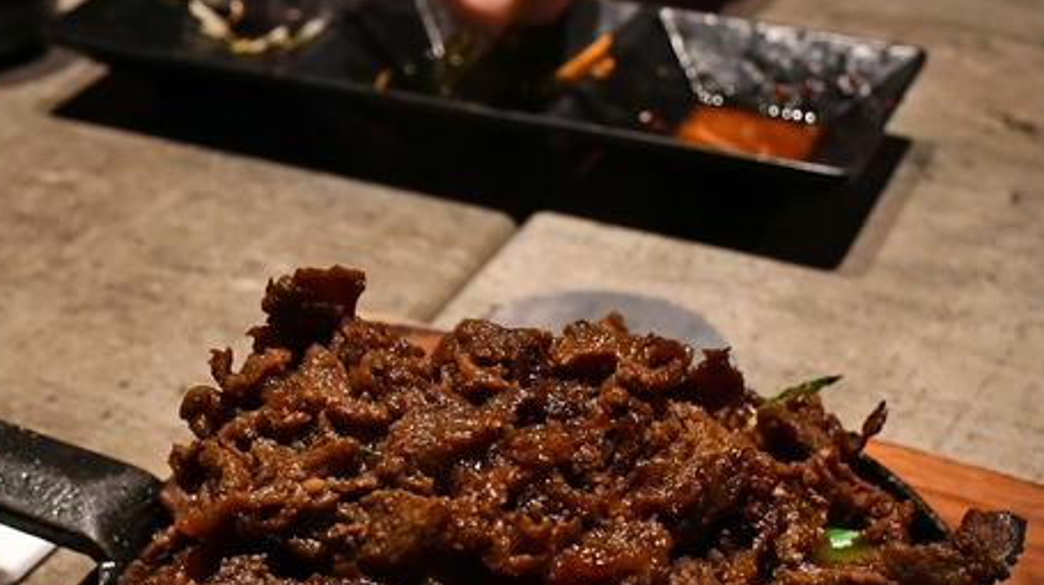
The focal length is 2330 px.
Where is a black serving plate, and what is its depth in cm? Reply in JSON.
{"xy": [528, 60], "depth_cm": 77.4}
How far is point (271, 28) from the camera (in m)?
0.811
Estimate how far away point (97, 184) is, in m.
0.756
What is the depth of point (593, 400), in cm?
49.0
